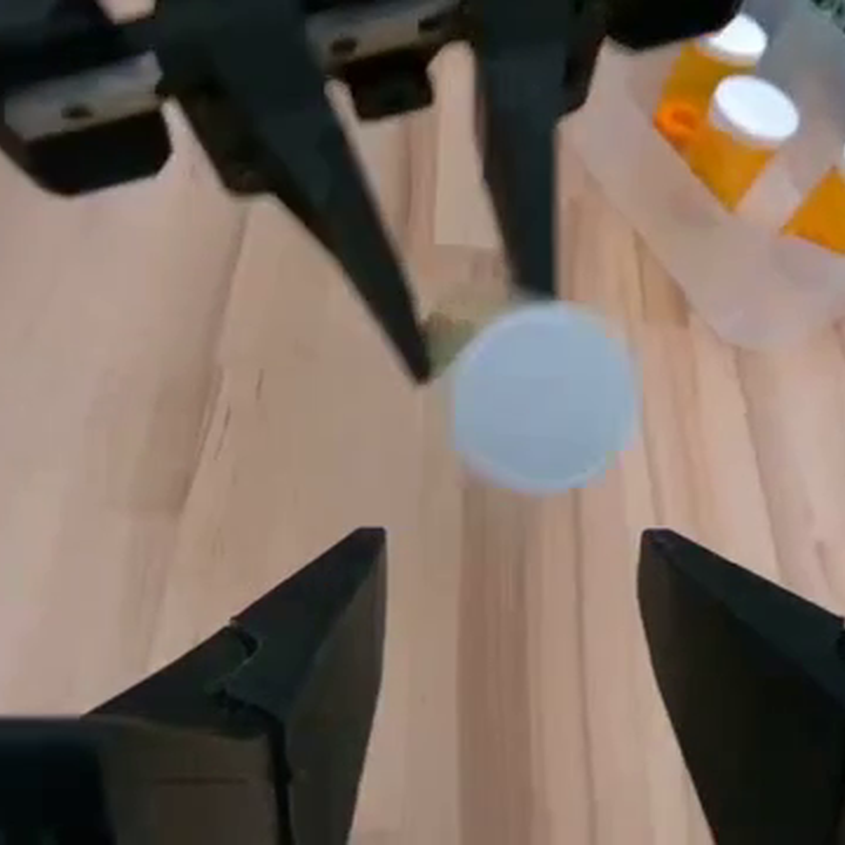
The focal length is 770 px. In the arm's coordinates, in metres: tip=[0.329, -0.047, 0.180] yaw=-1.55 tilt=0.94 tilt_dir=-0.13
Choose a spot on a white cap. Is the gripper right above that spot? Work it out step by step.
White cap: pixel (543, 393)
Where the gripper would land: (374, 763)
Gap right in the image ~ -0.001 m
Gap up in the image ~ 0.019 m
Image right, in the arm's axes = (cos(yaw), sin(yaw)) = (cos(-1.55), sin(-1.55)) = (0.021, -1.000)
Image up, in the arm's axes = (-sin(yaw), cos(yaw)) = (1.000, 0.021)
Move = gap right * image right + gap up * image up = -0.001 * (0.021, -1.000) + 0.019 * (1.000, 0.021) = (0.019, 0.001) m
Goal = tip + move = (0.329, -0.047) + (0.019, 0.001) = (0.348, -0.046) m
Length of the move = sqrt(0.019**2 + 0.001**2) = 0.019 m
Lined up (within 0.02 m)? 0.019 < 0.02, so yes
